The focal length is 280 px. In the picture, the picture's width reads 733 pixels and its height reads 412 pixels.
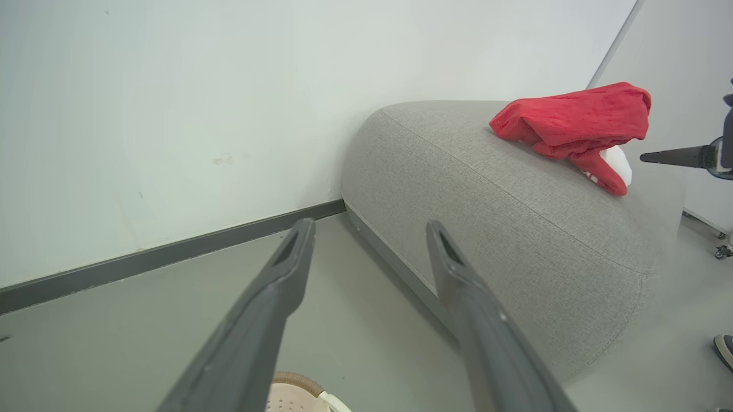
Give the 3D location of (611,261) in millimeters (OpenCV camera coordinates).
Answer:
(285, 49, 310)

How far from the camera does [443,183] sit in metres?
0.420

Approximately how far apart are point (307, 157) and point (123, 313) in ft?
1.366

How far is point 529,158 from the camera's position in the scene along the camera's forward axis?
1.367 feet

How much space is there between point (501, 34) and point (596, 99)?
444mm

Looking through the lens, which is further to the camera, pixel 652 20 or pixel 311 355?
pixel 652 20

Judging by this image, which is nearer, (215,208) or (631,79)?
(215,208)

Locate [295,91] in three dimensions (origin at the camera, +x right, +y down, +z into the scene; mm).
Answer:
(-123, -221, 468)

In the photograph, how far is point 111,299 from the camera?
17.10 inches

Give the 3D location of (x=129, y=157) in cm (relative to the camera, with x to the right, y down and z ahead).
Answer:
(-33.4, -8.8, 37.3)

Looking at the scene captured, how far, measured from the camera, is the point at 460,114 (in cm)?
51.3

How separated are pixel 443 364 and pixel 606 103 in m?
0.484

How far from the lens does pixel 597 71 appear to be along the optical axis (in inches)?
42.40

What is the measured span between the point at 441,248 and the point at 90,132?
0.459 metres

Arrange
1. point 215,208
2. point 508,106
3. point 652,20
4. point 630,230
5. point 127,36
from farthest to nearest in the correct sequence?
point 652,20 > point 215,208 > point 508,106 > point 630,230 > point 127,36

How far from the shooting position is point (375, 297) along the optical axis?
0.569m

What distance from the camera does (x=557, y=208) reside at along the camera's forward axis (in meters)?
0.349

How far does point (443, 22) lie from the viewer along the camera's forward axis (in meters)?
0.559

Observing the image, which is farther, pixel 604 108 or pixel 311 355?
pixel 311 355

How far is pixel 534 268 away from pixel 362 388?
316 mm

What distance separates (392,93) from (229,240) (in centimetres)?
47.0

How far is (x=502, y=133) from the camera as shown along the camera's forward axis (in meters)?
0.439

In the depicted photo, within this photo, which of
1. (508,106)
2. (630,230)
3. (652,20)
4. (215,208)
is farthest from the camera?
(652,20)
